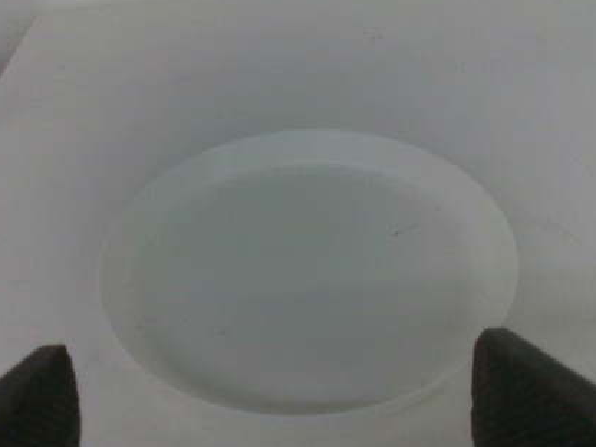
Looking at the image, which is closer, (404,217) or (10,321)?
(10,321)

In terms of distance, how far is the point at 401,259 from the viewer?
0.309 meters

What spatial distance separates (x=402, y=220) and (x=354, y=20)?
0.262 metres

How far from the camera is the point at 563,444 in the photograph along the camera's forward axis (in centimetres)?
9.1

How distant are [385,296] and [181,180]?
13.0 centimetres

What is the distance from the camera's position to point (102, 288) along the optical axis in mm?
286

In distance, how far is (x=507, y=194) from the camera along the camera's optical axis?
344 millimetres

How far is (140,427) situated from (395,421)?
0.314 ft

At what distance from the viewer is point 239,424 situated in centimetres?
24.4

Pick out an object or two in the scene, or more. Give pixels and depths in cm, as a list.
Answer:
- white bowl (312, 268): 30.8 cm

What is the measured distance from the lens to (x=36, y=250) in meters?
0.333

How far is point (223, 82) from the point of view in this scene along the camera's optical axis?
18.41 inches

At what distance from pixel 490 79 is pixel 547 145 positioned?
84 millimetres

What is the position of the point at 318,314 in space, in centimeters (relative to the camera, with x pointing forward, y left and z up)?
(28.5, -0.9, -3.9)

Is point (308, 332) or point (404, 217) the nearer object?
point (308, 332)

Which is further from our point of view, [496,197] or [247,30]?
[247,30]

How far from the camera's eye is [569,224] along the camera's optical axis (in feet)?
1.059

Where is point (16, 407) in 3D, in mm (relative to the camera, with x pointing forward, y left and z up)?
(91, 40, -26)
